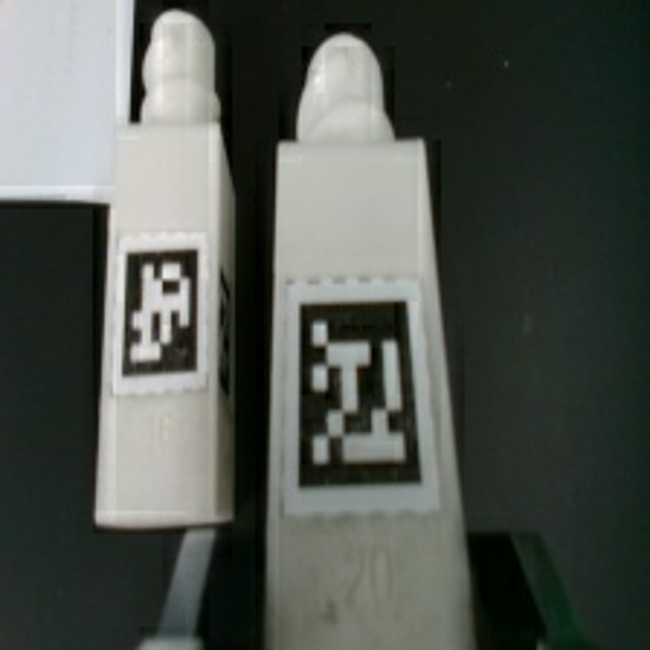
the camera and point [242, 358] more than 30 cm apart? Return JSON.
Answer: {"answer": false}
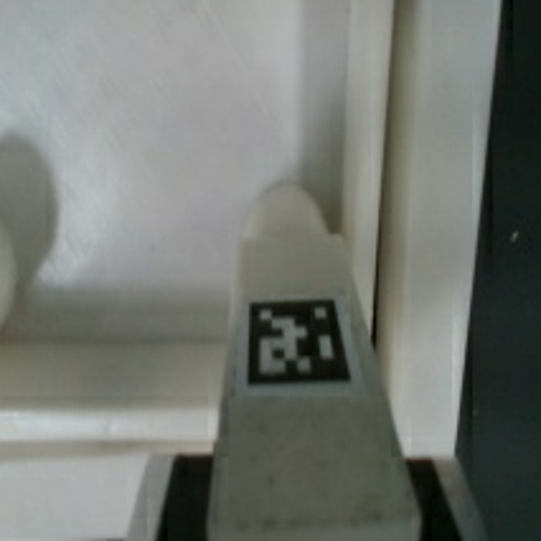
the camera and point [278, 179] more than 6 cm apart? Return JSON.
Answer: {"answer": true}
